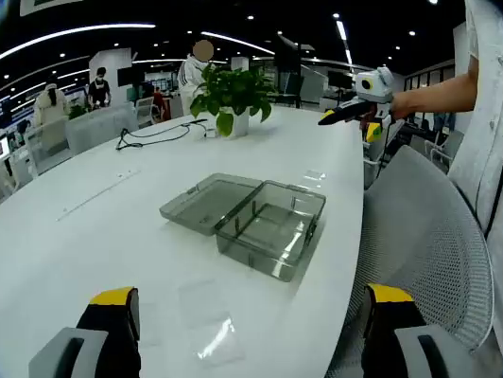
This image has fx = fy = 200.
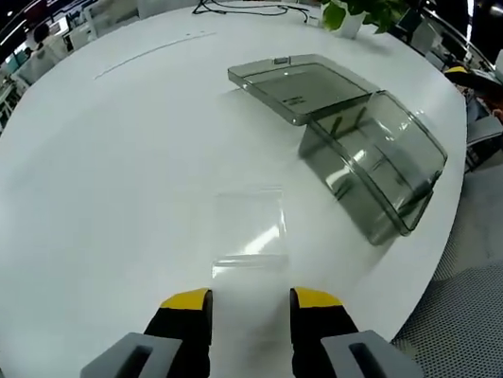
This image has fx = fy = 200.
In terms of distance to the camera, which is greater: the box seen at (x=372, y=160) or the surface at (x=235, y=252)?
the box seen at (x=372, y=160)

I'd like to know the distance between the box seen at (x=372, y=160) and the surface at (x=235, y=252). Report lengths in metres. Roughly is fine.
roughly 0.17 meters

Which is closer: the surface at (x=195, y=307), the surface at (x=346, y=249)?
the surface at (x=195, y=307)

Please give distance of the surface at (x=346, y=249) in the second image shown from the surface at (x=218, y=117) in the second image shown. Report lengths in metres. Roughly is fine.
roughly 0.17 meters

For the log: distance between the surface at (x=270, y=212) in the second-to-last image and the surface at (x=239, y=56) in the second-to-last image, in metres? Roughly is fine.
roughly 5.91 meters

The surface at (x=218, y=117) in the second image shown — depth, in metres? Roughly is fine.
roughly 0.20 meters

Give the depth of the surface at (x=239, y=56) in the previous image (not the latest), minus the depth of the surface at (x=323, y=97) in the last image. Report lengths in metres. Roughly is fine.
4.63 meters

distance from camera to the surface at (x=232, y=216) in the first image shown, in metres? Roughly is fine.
roughly 0.29 meters

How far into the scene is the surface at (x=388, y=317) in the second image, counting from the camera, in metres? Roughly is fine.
roughly 0.11 meters

